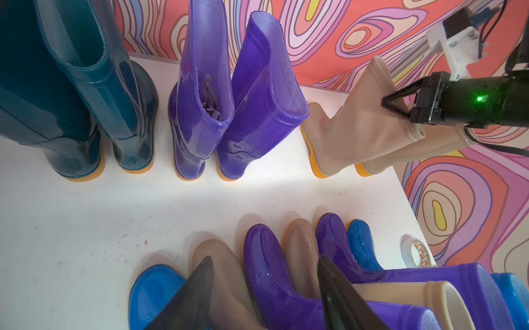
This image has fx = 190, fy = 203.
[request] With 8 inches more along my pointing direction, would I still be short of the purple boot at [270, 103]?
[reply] No.
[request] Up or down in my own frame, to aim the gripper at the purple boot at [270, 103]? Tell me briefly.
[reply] It's up.
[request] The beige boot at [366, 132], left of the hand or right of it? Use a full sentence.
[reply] Relative to the gripper, the beige boot at [366, 132] is on the right.
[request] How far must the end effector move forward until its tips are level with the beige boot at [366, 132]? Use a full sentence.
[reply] The gripper's remaining advance to be level with the beige boot at [366, 132] is 30.3 centimeters.
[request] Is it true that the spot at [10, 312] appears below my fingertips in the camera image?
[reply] Yes.
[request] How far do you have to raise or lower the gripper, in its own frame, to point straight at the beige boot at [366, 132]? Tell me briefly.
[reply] Move 3.2 centimeters down.
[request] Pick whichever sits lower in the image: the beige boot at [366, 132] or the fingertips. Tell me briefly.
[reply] In the image, the fingertips appear lower than the beige boot at [366, 132].
